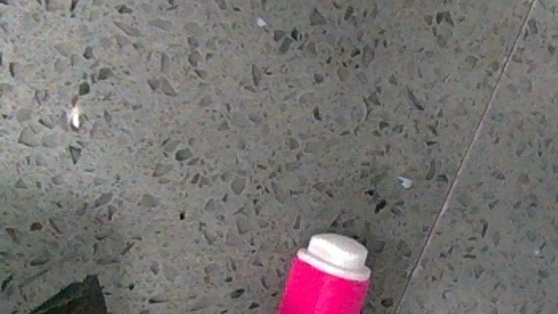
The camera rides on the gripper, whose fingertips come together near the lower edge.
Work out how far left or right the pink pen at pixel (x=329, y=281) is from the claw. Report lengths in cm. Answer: 0.4 centimeters left
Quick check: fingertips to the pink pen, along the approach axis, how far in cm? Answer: 1.7 centimeters
